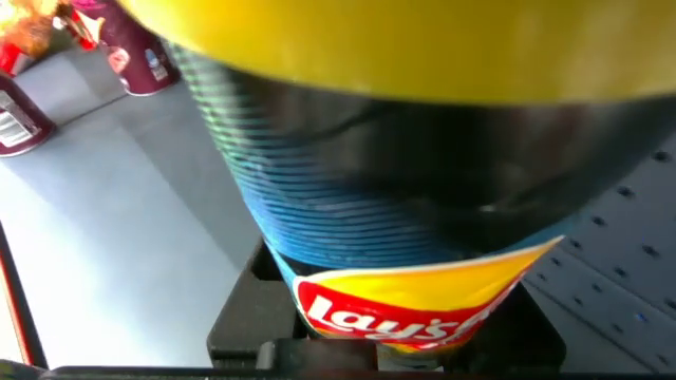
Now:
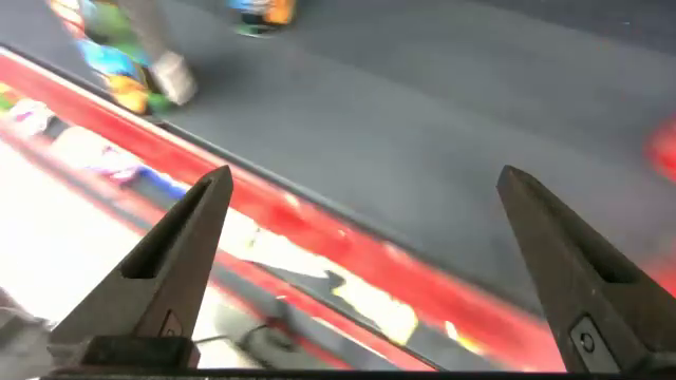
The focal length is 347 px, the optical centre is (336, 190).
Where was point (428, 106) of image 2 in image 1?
out of view
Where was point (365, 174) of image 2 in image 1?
out of view
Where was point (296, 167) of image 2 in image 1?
out of view
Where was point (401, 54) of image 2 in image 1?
out of view
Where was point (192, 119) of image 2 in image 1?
out of view
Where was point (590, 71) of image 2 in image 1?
out of view
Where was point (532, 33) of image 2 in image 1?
out of view
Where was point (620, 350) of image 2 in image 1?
on the gripper
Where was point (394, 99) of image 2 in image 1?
out of view
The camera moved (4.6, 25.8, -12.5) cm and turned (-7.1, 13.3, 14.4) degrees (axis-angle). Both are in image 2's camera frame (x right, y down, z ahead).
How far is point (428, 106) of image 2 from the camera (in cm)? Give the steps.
Match in image 1: out of view, so can't triangulate
Depth by eye ≈ 30.2 cm
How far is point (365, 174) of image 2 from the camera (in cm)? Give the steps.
Match in image 1: out of view, so can't triangulate
Depth by eye ≈ 26.0 cm
